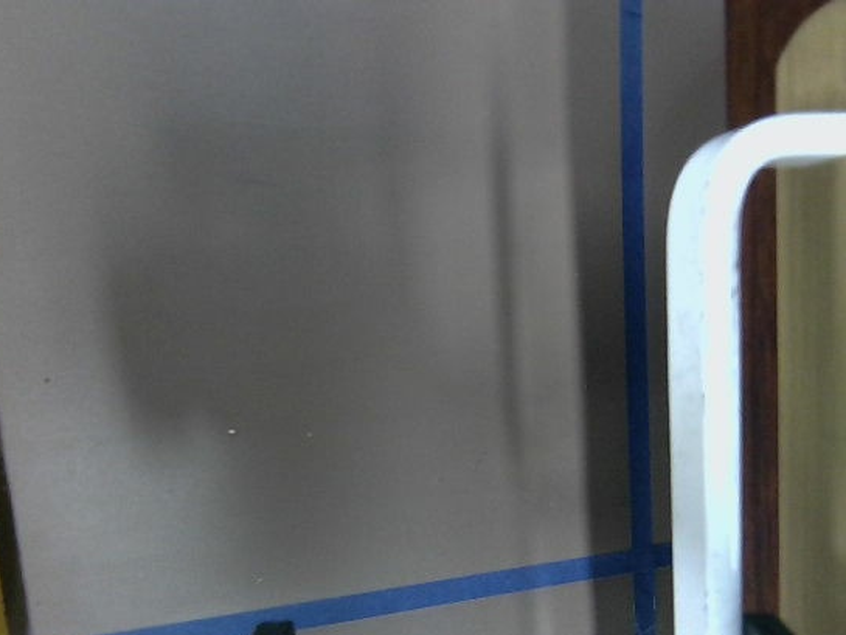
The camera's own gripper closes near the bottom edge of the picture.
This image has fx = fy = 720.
**Question:** Compute the lateral displacement of the white handle at pixel <707, 202> from the center of the fingertips.
**Answer:** right: 3.2 centimeters

**Question:** In this picture, how far from the camera is the white handle at pixel <707, 202>?
**Answer:** approx. 12.7 centimeters

**Question:** If I want the jaws centered on the white handle at pixel <707, 202> vertically in the wrist view, how far up or down do I go?
**Answer:** up: 9.1 centimeters

